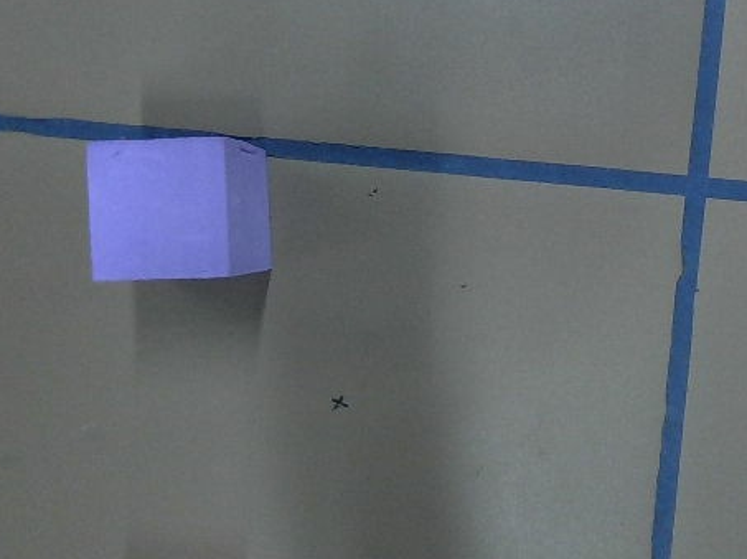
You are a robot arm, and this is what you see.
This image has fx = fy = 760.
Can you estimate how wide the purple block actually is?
77 millimeters
